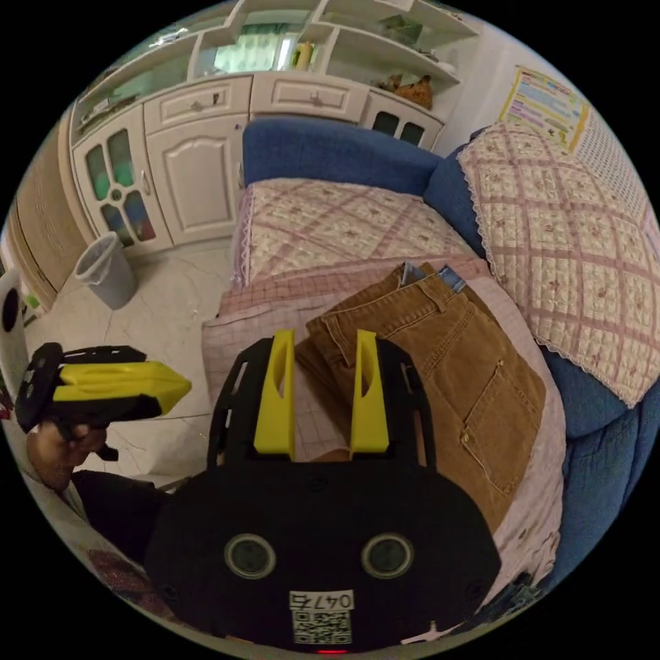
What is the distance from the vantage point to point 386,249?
2.255 feet

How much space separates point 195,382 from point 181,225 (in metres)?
1.545

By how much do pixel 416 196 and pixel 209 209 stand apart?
1.802 m

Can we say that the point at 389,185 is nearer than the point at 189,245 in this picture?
Yes

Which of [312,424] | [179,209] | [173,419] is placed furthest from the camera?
[179,209]

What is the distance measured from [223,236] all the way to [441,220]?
2006 millimetres

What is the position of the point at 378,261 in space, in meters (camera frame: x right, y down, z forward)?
(0.158, -0.254, 0.625)

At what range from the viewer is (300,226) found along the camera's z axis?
66.2 cm

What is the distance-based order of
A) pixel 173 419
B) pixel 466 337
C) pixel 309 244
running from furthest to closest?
1. pixel 173 419
2. pixel 309 244
3. pixel 466 337

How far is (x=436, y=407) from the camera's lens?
0.385 m

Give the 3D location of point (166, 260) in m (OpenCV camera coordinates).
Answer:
(-1.832, -0.831, 1.571)

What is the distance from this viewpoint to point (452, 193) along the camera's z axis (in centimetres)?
84.0

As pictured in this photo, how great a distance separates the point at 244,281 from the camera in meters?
0.513

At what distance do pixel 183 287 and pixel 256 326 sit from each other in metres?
1.641

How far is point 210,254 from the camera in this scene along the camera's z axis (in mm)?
1698

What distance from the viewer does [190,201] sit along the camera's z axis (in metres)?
1.217

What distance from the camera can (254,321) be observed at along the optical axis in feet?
1.498

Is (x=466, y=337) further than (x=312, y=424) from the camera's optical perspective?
Yes

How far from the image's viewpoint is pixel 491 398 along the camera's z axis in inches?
16.30

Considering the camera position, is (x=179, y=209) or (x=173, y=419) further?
(x=179, y=209)

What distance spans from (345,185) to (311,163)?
9.64 inches

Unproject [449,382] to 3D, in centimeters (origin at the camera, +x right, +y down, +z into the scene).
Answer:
(28.7, 11.5, 41.5)

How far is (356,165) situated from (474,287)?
37.55 inches
